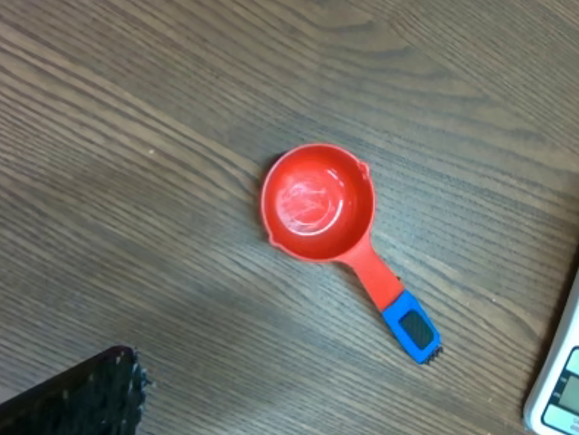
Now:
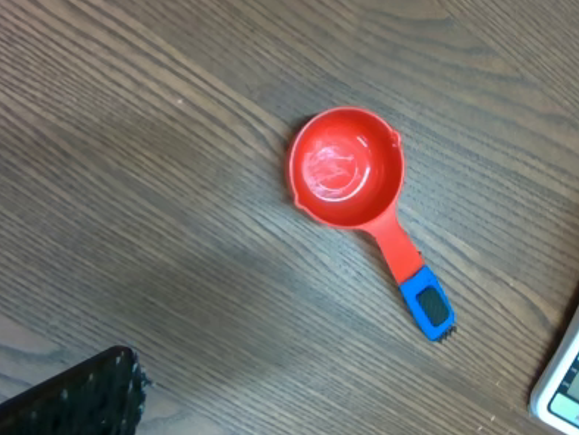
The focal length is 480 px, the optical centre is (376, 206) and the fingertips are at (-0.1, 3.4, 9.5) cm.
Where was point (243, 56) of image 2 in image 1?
[210, 102]
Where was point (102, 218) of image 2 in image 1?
[81, 273]
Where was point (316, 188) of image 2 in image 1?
[291, 224]
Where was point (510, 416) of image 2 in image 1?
[506, 432]
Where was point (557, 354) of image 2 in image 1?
[546, 365]
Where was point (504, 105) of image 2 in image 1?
[470, 125]
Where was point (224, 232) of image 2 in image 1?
[204, 276]
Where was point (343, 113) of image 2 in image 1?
[311, 150]
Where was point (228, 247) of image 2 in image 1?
[209, 290]
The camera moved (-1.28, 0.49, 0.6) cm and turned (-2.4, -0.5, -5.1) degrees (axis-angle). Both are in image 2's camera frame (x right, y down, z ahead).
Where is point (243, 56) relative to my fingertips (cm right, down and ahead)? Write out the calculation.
In image 1: (210, 102)
Lens distortion: small
Without the rotation = (210, 102) rotated by (2.4, 0.5, 5.1) degrees = (224, 67)
Disparity in x = 224 - 243 = -19 px
Pixels from centre = 224 - 376 = -152 px
Depth = (focal length * move right - pixels from centre * move ahead) / disparity = (480 * (-1.28) - (-152) * 0.6) / (-19) = (-614.4 - (-91.2)) / (-19) = -523.2 / (-19) = 27.5 cm
Right of the camera = (x - centre x) * depth / focal length = (243 - 376) * 27.5 / 480 = -7.6 cm
Down from the camera = (y - centre y) * depth / focal length = (56 - 206) * 27.5 / 480 = -8.6 cm
From the fingertips = (right, down, depth) - fingertips = (-7.6, -8.6, 27.5) - (-0.1, 3.4, 9.5) = (-7.5, -12.0, 18.0) cm
Between the fingers? no
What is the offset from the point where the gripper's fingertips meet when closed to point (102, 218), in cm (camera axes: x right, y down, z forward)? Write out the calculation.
In image 1: (81, 273)
Lens distortion: small
Without the rotation = (81, 273) rotated by (2.4, 0.5, 5.1) degrees = (84, 226)
Disparity in x = 84 - 102 = -18 px
Pixels from centre = 84 - 376 = -292 px
Depth = (focal length * move right - pixels from centre * move ahead) / disparity = (480 * (-1.28) - (-292) * 0.6) / (-18) = (-614.4 - (-175.2)) / (-18) = -439.2 / (-18) = 24.4 cm
Right of the camera ≈ -14.1 cm
Down from the camera ≈ 0.6 cm
From the fingertips = (right, down, depth) - fingertips = (-14.1, 0.6, 24.4) - (-0.1, 3.4, 9.5) = (-14.0, -2.8, 14.9) cm
Between the fingers? no
